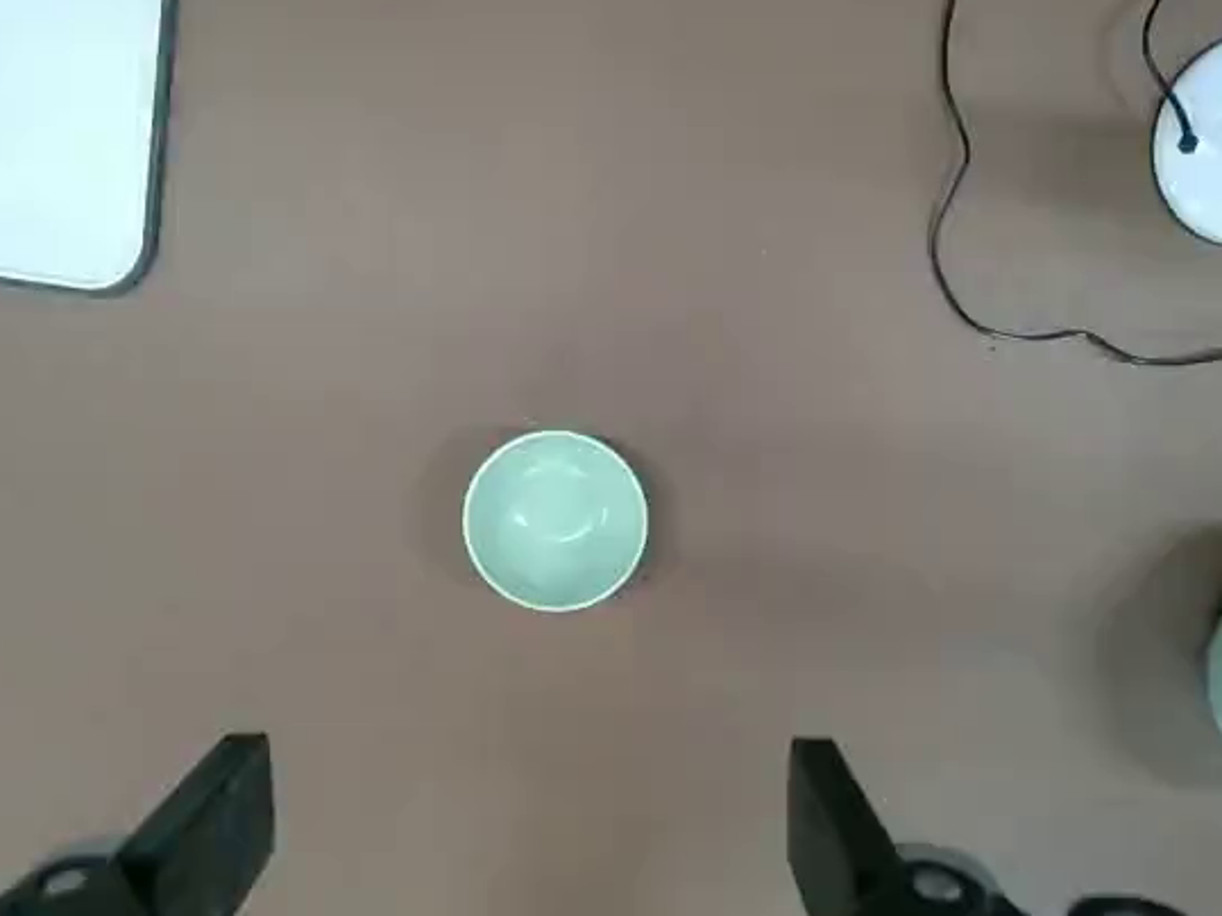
The breadth of the small green bowl at pixel column 556, row 509 is about 127 millimeters.
